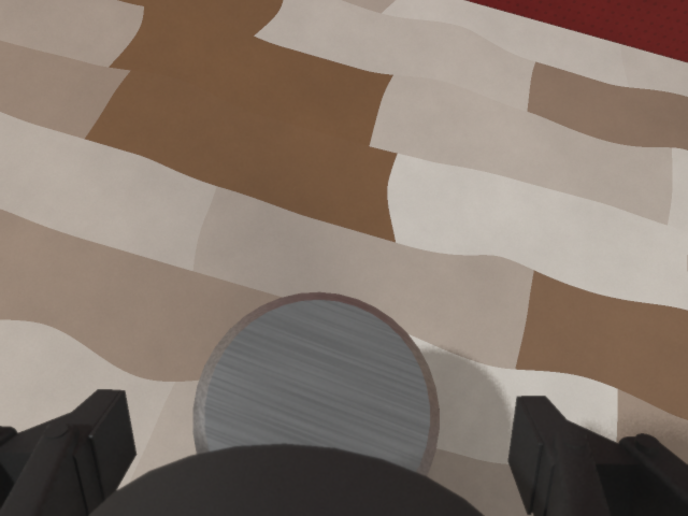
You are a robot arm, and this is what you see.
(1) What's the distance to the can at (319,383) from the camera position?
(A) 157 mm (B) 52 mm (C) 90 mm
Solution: A
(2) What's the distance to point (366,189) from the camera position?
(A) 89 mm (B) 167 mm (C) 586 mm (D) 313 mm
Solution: D
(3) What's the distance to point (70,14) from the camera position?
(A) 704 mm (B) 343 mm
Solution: B
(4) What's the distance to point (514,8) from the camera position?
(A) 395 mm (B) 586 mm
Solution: B
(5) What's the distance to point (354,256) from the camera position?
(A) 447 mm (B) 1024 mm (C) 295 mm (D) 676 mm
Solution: C
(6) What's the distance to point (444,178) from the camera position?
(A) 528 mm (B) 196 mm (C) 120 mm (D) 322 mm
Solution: D
